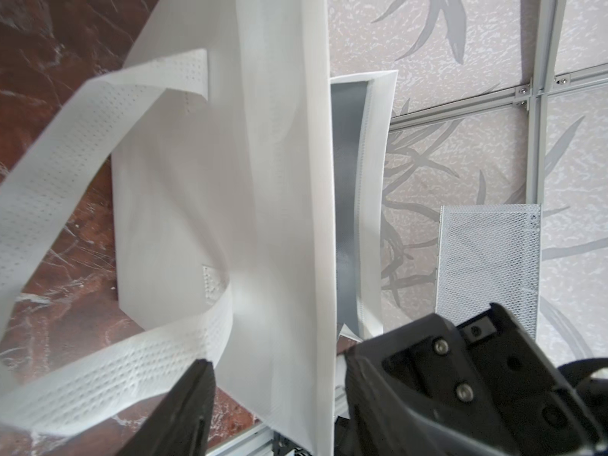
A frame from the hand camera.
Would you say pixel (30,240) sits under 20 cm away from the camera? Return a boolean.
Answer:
True
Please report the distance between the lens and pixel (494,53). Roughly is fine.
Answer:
59 cm.
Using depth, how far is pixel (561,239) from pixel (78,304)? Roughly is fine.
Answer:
90 cm.
